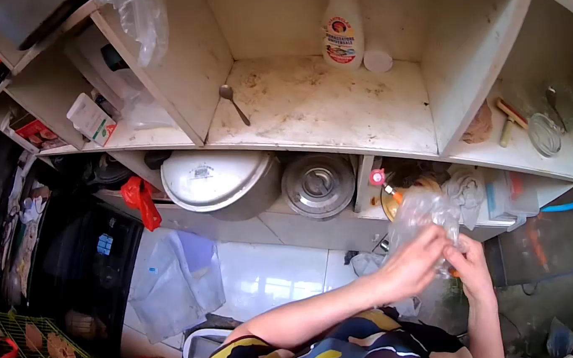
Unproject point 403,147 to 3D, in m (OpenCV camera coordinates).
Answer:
(0.210, -0.059, 0.431)

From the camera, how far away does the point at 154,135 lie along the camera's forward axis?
55.7 cm

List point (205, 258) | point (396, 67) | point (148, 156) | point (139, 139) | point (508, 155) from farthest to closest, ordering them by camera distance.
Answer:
point (205, 258) > point (148, 156) > point (139, 139) > point (396, 67) > point (508, 155)

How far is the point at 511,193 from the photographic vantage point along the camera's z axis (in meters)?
0.555

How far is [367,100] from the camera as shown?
48.6 cm

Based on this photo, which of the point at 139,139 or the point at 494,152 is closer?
the point at 494,152

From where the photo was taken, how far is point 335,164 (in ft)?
2.304

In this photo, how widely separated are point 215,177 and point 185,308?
3.905 ft

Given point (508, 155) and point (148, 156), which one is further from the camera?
point (148, 156)

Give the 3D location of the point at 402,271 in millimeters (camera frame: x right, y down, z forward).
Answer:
(164, 129, 322)

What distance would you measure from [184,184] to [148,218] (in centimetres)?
29.1

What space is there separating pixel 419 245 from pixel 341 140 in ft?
0.757

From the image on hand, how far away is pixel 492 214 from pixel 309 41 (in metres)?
0.763

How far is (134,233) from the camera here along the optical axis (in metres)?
1.543

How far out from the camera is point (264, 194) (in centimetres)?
72.8

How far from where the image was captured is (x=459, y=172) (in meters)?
0.712

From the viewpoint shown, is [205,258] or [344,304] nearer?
[344,304]

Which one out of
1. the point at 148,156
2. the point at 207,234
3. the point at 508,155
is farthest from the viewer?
the point at 207,234

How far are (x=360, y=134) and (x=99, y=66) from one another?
1.952ft

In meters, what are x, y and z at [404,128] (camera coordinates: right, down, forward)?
(0.222, -0.097, 0.447)

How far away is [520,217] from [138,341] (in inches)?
81.43

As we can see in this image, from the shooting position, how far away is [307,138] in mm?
469

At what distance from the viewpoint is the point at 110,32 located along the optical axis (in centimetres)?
24.6
